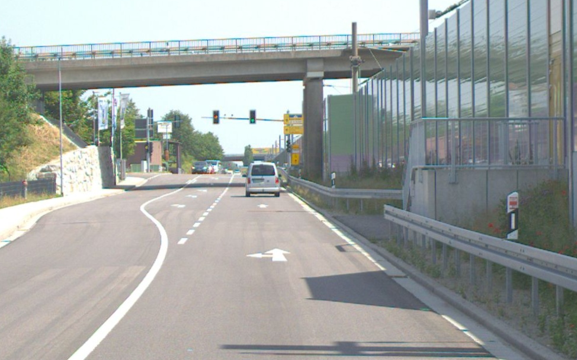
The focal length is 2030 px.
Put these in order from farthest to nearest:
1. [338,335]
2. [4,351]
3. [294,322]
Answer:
1. [294,322]
2. [338,335]
3. [4,351]

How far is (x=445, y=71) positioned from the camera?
72.6m

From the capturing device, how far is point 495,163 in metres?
39.7

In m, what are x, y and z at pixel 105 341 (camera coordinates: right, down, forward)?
(-1.73, 1.52, 19.10)

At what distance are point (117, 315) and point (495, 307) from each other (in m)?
4.47

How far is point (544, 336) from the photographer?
780 inches

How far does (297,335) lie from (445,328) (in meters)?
1.83

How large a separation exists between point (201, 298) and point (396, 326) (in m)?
4.99

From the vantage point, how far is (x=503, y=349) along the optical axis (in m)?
18.6

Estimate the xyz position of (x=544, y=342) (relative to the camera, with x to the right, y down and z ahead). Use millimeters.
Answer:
(2379, 1502, 18860)

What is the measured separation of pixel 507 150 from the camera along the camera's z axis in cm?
3975

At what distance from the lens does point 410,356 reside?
59.5 ft

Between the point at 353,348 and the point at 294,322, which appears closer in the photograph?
the point at 353,348

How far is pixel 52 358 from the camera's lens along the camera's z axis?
17764 mm

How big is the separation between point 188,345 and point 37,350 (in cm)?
150

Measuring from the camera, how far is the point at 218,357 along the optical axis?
1803 cm

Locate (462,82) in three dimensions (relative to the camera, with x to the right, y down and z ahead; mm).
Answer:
(5473, -3050, 63856)

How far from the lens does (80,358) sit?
17.8 m

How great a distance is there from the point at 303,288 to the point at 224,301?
9.70 ft

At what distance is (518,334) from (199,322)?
368 centimetres

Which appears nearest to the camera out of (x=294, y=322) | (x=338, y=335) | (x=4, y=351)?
(x=4, y=351)

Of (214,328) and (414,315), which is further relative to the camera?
(414,315)
